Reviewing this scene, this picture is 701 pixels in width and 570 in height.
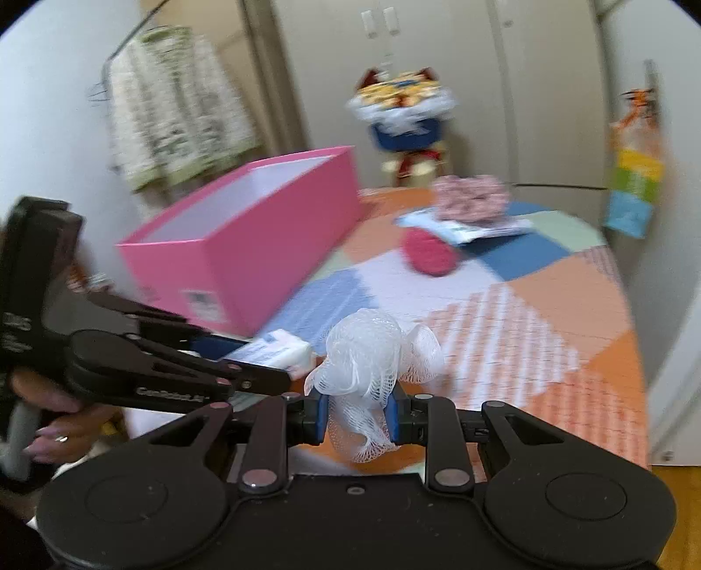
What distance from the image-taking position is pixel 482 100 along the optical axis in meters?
0.797

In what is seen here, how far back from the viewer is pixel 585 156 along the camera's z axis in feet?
2.537

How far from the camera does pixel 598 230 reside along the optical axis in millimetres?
905

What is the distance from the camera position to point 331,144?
3.432ft

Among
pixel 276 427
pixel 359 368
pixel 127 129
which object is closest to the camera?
pixel 276 427

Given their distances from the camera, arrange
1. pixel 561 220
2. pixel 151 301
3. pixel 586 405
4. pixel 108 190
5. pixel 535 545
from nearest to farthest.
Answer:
pixel 535 545 → pixel 586 405 → pixel 151 301 → pixel 561 220 → pixel 108 190

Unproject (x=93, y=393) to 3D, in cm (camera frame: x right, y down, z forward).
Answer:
(-11.7, 3.7, 10.7)

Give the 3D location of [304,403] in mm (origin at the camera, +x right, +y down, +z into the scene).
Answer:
(-16, 30, 103)

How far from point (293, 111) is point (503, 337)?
1.282 m

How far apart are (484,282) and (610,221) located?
0.539 metres

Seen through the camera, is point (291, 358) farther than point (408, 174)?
No

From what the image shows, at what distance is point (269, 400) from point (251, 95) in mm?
1393

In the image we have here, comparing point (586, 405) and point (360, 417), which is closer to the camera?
point (360, 417)

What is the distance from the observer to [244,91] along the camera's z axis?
106.8 centimetres

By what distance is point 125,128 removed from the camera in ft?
2.465

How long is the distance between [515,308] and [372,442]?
20.4 cm

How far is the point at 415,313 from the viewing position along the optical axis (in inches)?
11.28

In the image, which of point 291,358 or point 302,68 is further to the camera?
point 302,68

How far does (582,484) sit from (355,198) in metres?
0.451

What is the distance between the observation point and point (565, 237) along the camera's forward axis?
349mm

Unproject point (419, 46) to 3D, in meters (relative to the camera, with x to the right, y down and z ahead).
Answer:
(0.198, -0.805, 0.743)

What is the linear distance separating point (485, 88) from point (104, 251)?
1.749 meters

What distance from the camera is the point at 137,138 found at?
2.571 feet
